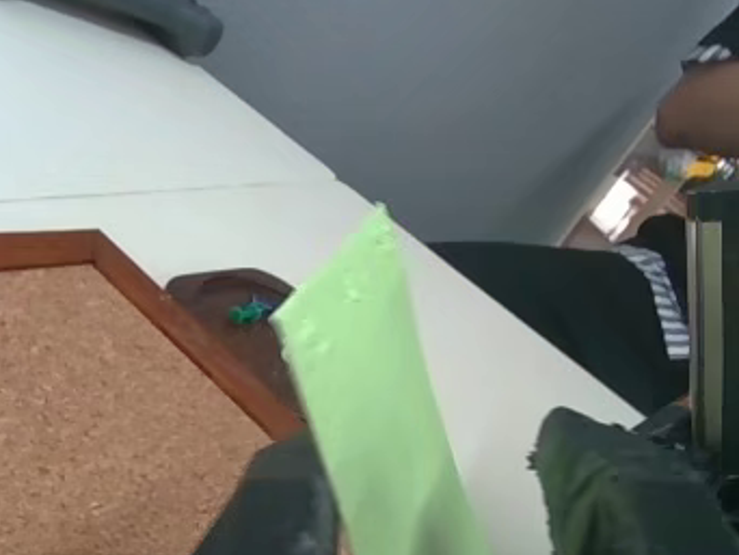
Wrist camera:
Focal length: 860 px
The point at x=415, y=383 from the point at x=688, y=72, distance in cm? Return JSON.
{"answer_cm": 86.4}
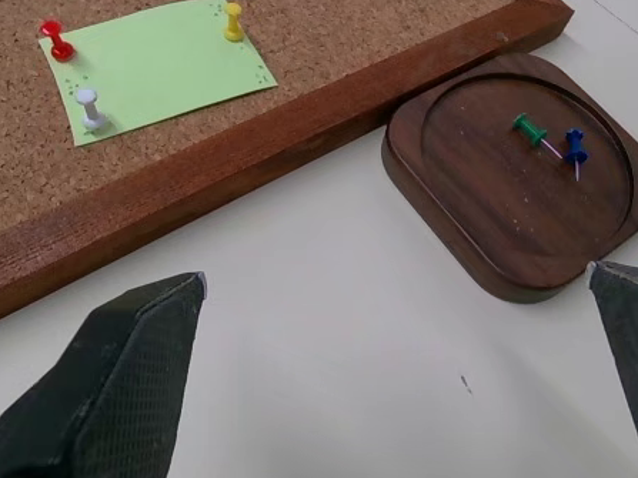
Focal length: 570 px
The point at x=553, y=274 from the point at x=376, y=187, distance in cm? Return JSON.
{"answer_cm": 6.6}
